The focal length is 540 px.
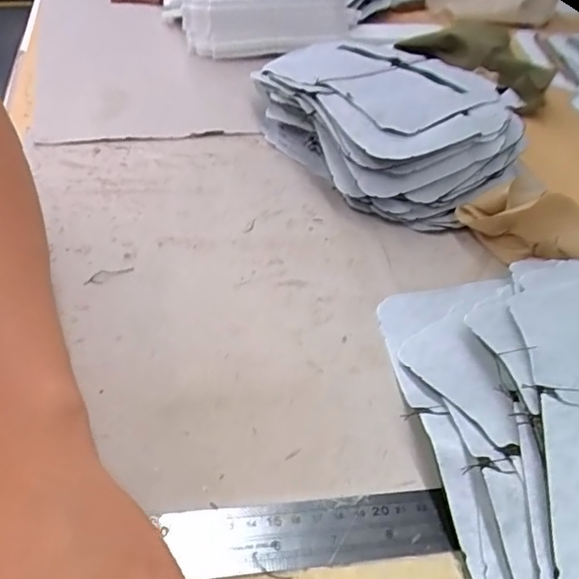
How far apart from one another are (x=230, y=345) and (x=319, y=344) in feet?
0.17

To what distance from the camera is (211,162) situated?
1.511 ft

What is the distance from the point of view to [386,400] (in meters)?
0.30

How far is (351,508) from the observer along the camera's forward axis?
0.822 feet

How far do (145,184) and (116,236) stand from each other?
0.07m

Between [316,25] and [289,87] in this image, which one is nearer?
[289,87]

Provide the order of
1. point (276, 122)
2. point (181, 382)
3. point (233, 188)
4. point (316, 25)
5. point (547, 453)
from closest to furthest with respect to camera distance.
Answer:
point (547, 453) → point (181, 382) → point (233, 188) → point (276, 122) → point (316, 25)

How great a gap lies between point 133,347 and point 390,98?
10.16 inches

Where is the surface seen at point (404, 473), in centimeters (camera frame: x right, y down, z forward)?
(5.7, 9.1, 26.5)

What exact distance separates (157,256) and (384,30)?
1.500 feet

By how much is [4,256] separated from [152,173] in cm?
20.8

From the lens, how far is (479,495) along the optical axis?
0.24m

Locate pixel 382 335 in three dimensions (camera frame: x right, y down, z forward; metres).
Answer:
(0.058, 0.028, 0.332)

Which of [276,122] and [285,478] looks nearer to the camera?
[285,478]

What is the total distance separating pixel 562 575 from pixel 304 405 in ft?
0.45

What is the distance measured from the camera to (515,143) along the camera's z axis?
16.41 inches

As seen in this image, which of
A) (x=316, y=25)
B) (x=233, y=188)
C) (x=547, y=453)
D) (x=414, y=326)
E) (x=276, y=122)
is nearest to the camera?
(x=547, y=453)

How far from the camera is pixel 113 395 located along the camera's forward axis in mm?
284

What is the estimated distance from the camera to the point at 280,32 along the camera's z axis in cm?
61.5

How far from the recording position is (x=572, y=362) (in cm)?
24.7

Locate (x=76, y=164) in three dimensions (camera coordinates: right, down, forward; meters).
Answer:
(-0.173, -0.101, 0.438)

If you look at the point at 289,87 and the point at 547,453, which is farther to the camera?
the point at 289,87

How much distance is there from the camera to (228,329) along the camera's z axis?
0.33 m
